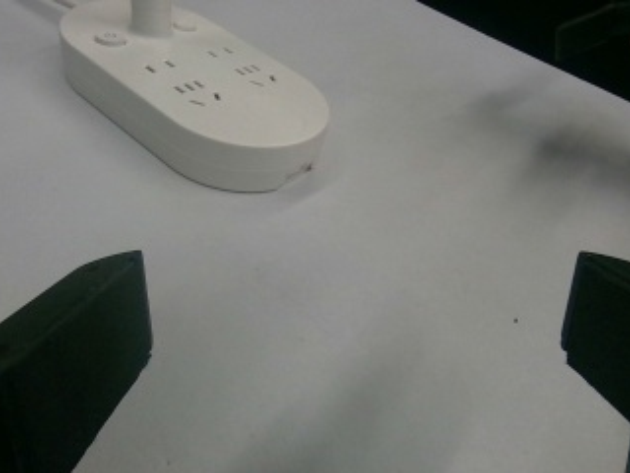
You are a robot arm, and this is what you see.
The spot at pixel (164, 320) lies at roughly 0.17 m from the camera.
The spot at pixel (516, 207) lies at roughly 0.28 m from the camera.
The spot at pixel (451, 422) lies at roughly 0.16 m from the camera.
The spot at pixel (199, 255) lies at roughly 0.19 m from the camera.
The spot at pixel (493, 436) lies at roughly 0.16 m from the camera.
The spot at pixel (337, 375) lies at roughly 0.17 m from the camera.
